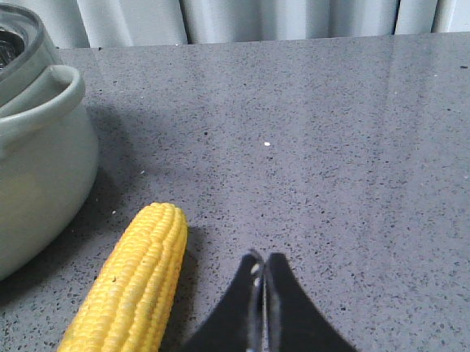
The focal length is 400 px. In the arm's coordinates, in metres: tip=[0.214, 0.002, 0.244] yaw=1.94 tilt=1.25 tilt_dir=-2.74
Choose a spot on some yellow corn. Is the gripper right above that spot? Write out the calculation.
Yellow corn: at (114, 334)
Spot straight below the gripper: below the picture
Offset right in the picture ~ -0.082 m
Offset up in the picture ~ 0.034 m
Picture right, in the arm's axes = (cos(yaw), sin(yaw)) = (cos(1.94), sin(1.94)) = (-0.361, 0.933)
Picture up, in the arm's axes = (-sin(yaw), cos(yaw)) = (-0.933, -0.361)
Move = offset right * picture right + offset up * picture up = -0.082 * (-0.361, 0.933) + 0.034 * (-0.933, -0.361) = (-0.002, -0.089) m
Goal = tip + move = (0.214, 0.002) + (-0.002, -0.089) = (0.212, -0.087) m
Length of the move = sqrt((-0.002)**2 + (-0.089)**2) = 0.089 m
Lined up (within 0.02 m)? 0.089 >= 0.02, so no
